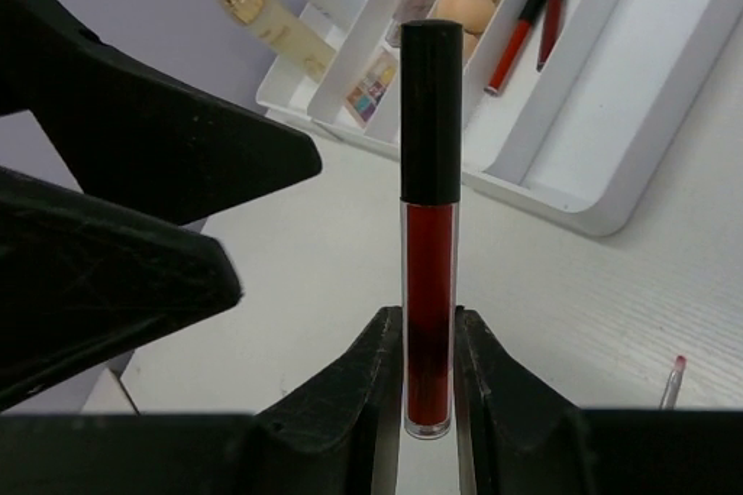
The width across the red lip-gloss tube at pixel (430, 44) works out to 12 mm.
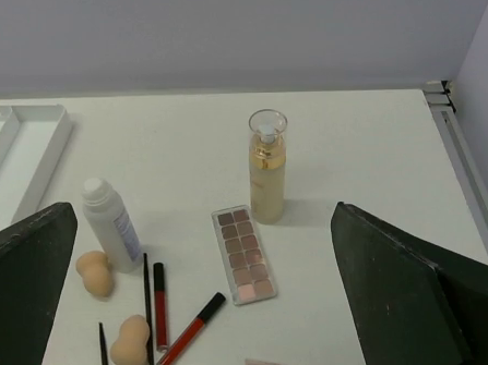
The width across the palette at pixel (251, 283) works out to 50 mm.
